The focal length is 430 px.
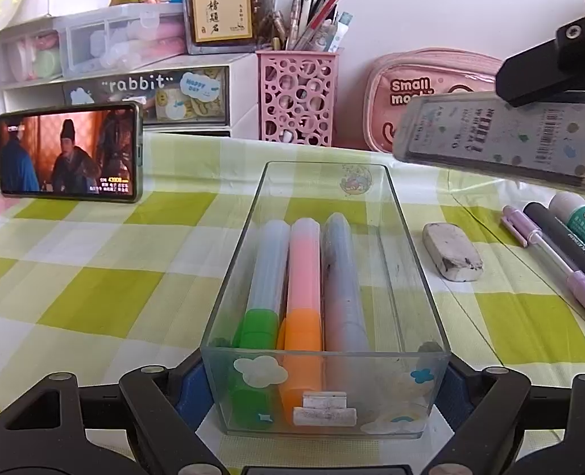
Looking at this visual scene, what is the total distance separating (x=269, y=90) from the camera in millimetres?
371

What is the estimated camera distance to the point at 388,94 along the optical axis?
0.338 metres

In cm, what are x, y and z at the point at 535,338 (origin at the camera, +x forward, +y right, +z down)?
(17.2, 11.3, 4.7)

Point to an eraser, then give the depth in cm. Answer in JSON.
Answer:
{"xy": [452, 251], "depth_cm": 22.2}

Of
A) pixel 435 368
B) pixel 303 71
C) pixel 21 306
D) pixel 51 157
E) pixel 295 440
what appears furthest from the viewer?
pixel 303 71

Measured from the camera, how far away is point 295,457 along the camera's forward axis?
0.403 ft

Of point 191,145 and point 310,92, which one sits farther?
point 310,92

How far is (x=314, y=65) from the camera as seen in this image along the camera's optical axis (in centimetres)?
35.5

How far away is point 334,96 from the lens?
366 millimetres

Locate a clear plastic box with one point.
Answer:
[409,266]

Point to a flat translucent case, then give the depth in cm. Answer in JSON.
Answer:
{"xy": [508, 141], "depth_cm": 12.3}

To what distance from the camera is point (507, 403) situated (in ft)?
0.246

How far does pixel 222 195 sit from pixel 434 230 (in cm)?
15.3

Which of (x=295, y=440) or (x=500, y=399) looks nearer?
(x=500, y=399)

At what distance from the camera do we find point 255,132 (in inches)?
14.95

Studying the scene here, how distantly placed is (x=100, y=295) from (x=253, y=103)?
8.82 inches

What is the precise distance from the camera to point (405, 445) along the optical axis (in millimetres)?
125

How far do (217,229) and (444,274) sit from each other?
0.140 m

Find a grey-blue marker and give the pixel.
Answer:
[343,288]

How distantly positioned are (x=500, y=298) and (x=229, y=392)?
0.153m

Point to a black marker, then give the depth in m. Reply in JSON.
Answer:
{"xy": [582, 266], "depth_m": 0.204}

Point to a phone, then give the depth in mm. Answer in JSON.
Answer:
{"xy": [70, 152], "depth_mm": 300}

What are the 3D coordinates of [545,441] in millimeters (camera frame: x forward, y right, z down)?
(114, 85, 70)
